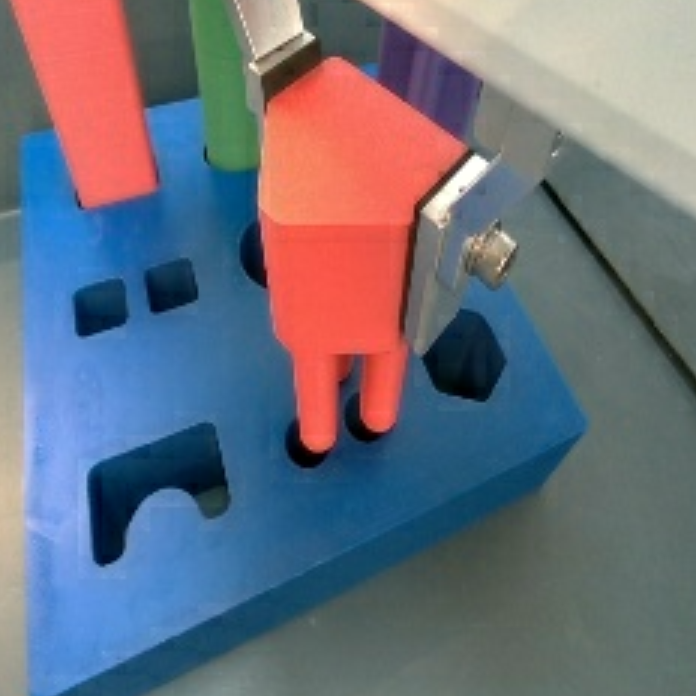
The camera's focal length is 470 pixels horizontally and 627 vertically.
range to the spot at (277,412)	20.0 centimeters
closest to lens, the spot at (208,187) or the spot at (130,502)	The spot at (130,502)
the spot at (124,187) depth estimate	24.2 centimeters
